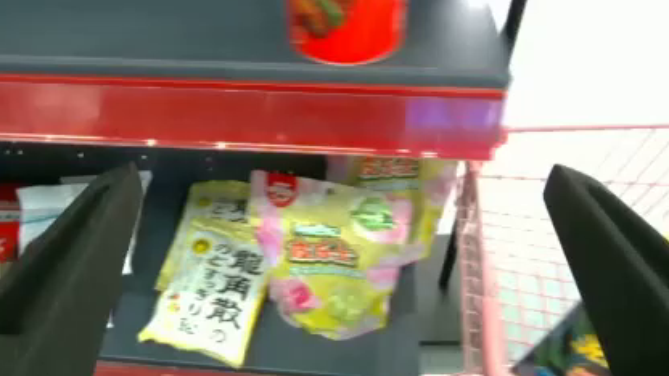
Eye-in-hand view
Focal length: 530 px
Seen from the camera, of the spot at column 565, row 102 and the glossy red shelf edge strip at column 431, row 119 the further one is the spot at column 565, row 102.
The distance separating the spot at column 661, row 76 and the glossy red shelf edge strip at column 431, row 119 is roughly 207.6 cm.
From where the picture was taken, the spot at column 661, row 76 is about 200.5 cm away.
